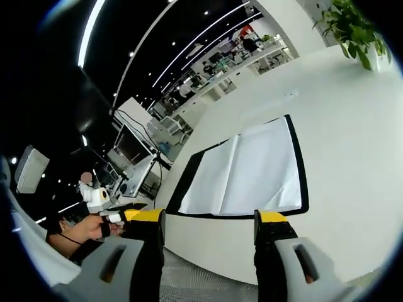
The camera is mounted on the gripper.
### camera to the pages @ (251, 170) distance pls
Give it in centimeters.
31.7 cm

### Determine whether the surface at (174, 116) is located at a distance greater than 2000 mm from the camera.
Yes

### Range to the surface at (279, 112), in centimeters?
40.5 cm

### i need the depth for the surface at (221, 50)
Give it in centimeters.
385.1 cm

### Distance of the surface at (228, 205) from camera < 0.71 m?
Yes

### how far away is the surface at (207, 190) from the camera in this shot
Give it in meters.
0.394 m

